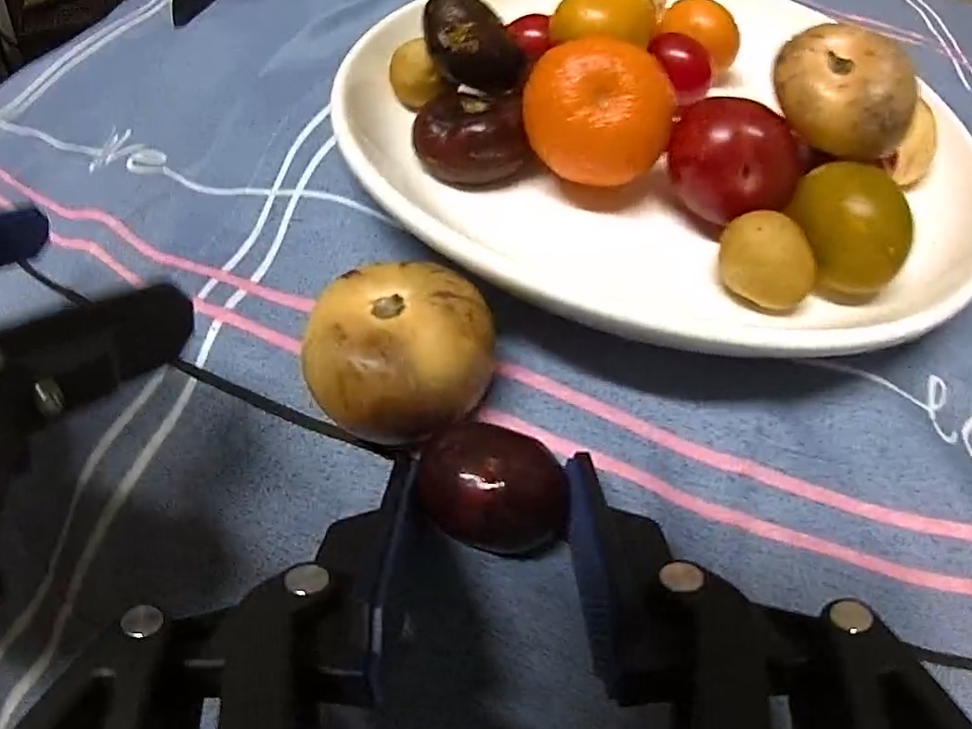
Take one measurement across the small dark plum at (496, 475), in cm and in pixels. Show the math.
True size: about 2.6 cm
Edge pixels: (478, 549), (508, 428)
Apparent size = sqrt((508 - 478)^2 + (549 - 428)^2) = 125 px
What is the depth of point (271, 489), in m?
0.13
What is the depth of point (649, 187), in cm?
18.3
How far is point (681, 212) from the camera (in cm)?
17.5
